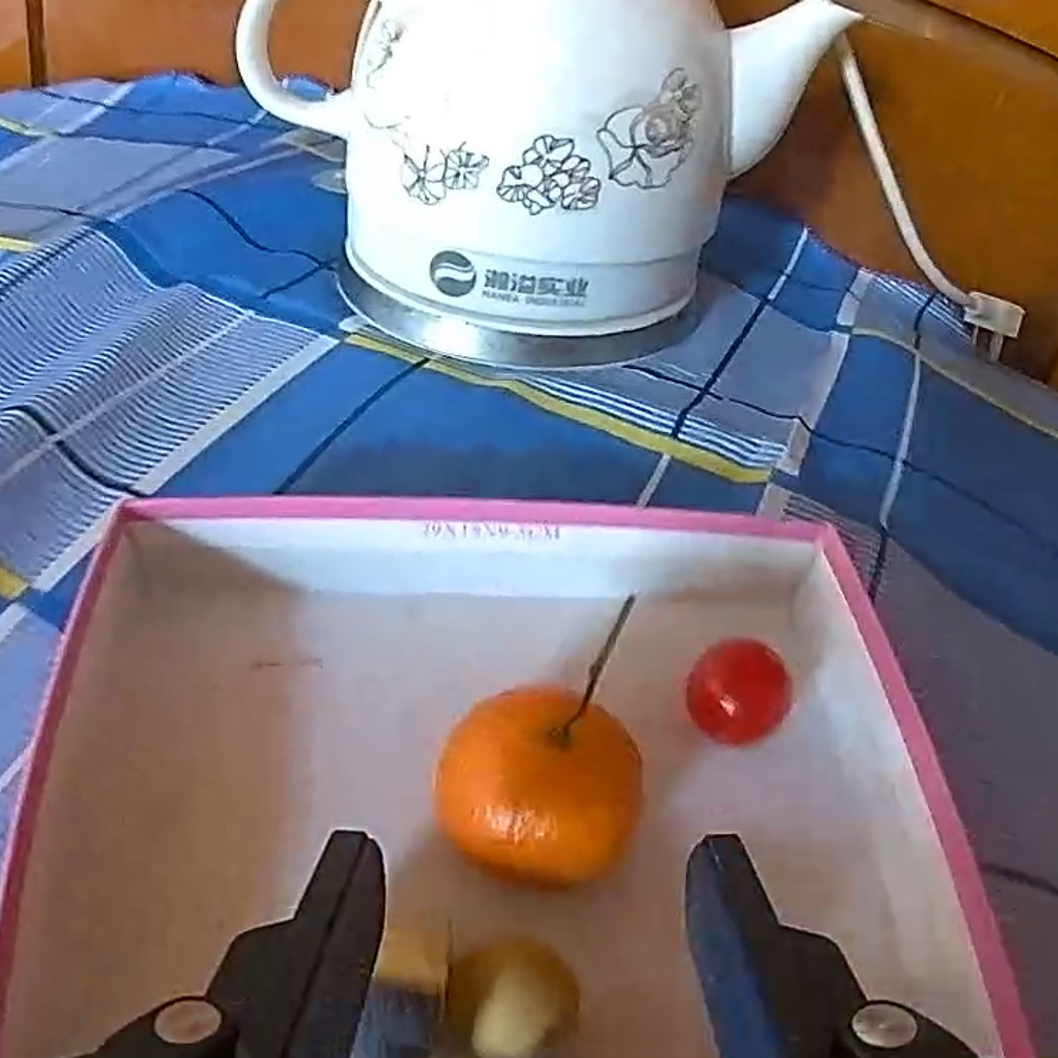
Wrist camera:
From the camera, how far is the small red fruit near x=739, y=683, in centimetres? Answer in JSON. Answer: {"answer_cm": 19.5}
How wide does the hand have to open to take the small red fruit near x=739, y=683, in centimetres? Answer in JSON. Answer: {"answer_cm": 2.5}
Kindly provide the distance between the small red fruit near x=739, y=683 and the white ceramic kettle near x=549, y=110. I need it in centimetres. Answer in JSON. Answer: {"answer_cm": 18.9}
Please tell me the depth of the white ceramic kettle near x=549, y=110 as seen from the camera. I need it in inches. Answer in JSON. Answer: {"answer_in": 9.7}
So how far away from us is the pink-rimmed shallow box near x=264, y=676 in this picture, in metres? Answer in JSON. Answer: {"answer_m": 0.202}
